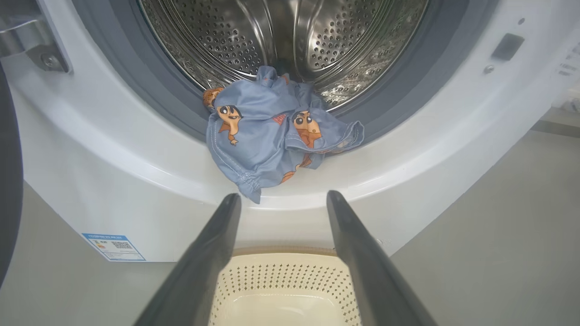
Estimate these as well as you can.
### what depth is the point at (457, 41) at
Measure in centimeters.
19.3 cm

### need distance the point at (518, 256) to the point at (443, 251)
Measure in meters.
0.229 m

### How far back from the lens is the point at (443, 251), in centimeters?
58.2 cm

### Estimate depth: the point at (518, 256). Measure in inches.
23.2 in

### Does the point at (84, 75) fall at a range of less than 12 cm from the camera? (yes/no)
No

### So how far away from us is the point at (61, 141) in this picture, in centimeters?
21.3 cm

